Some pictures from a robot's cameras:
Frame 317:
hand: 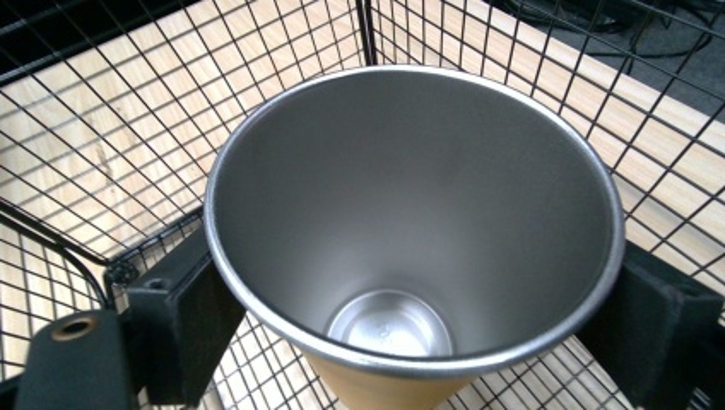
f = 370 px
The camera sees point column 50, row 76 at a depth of 358 millimetres.
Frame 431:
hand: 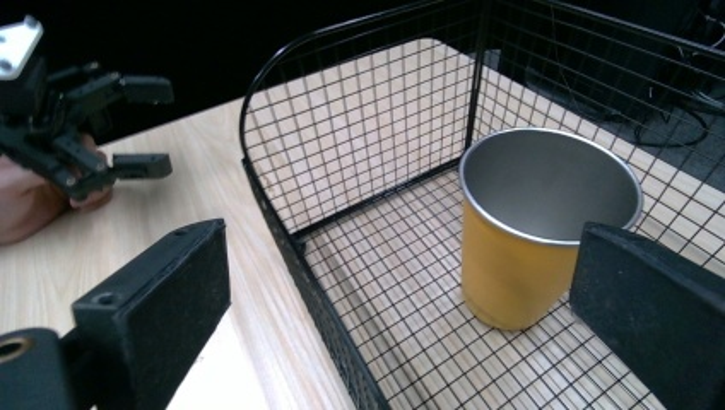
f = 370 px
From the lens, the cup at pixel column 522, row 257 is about 174 millimetres away.
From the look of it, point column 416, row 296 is 281 millimetres from the camera.
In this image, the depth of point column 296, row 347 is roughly 262 millimetres.
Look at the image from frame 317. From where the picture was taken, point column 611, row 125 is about 238 millimetres away.
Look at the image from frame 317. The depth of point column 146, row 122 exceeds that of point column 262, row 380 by 123 millimetres.
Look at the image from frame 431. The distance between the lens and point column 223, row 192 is 381 millimetres.
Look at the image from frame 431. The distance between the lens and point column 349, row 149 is 415 millimetres.
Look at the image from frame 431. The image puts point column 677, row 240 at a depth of 296 millimetres.
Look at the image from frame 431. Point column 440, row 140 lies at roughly 409 millimetres from the camera.
